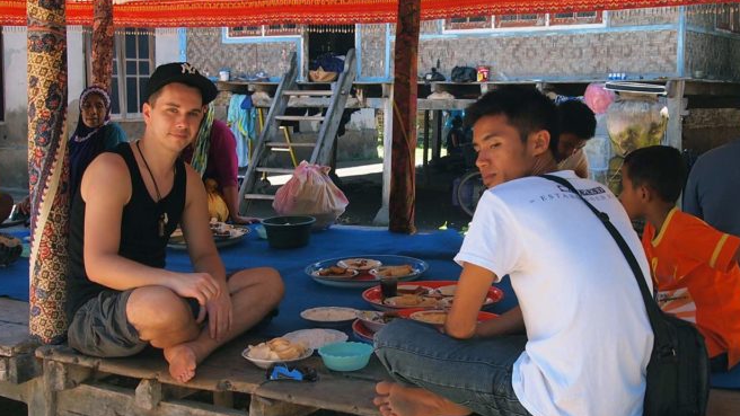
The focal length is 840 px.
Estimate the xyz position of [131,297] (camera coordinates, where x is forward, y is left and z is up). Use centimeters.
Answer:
(308, 87, -32)

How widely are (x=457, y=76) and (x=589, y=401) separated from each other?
32.6 feet

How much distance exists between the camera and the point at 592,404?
2.39m

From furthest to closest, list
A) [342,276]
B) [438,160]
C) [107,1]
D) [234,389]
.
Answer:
[438,160]
[107,1]
[342,276]
[234,389]

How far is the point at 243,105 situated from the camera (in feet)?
45.0

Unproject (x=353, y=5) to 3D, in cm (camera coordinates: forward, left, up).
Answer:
(765, 15, 187)

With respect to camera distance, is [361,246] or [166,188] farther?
[361,246]

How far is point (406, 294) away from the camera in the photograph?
416cm

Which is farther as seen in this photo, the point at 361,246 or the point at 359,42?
the point at 359,42

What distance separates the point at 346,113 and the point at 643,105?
551cm

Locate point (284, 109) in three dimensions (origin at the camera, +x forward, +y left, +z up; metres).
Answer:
(12.91, 1.31, 1.52)

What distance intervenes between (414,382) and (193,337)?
3.14 feet

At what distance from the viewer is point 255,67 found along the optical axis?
14032 millimetres

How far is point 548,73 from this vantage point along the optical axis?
11.6 metres

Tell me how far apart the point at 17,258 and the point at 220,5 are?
3.59 m

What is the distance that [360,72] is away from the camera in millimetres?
13000

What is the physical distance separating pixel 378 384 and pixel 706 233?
1.34 m

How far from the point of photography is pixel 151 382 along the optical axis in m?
3.20

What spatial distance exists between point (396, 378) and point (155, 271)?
1009 millimetres

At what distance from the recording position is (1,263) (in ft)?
16.7

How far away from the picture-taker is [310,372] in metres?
3.04

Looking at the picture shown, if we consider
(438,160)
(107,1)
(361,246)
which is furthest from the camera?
(438,160)

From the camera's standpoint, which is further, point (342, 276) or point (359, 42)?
point (359, 42)
